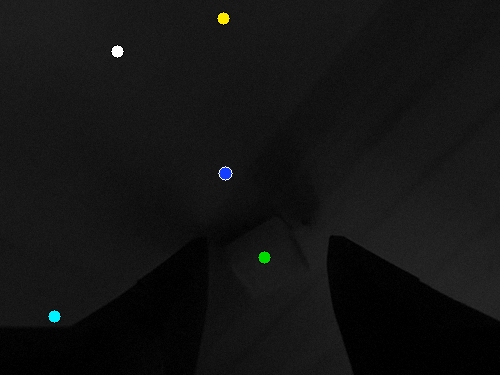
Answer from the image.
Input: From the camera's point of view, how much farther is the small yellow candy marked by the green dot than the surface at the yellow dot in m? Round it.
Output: 0.03m
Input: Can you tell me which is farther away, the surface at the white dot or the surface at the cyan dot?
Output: the surface at the cyan dot
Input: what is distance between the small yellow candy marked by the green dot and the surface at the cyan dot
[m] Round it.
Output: 0.07m
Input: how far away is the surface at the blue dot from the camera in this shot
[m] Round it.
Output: 0.10m
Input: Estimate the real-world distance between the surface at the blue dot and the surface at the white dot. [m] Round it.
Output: 0.04m
